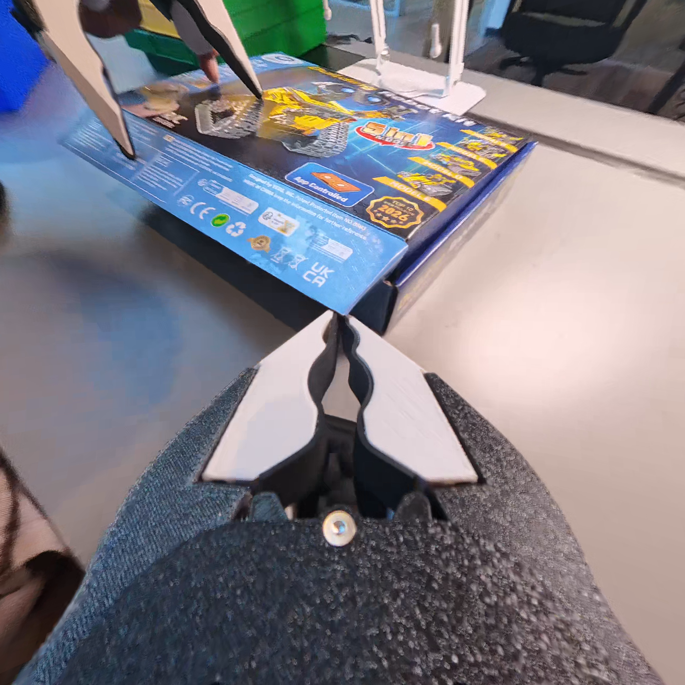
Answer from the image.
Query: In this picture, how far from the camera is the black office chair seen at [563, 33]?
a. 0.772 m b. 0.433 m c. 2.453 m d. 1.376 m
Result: d
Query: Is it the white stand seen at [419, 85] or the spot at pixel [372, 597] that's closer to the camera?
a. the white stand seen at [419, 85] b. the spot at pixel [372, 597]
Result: b
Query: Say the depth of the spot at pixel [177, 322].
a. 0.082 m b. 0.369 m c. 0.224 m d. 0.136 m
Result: c
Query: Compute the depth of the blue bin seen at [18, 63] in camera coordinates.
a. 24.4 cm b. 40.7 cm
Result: b
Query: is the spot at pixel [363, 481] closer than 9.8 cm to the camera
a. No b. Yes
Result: b
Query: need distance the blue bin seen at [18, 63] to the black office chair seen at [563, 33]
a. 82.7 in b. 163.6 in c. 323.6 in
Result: a
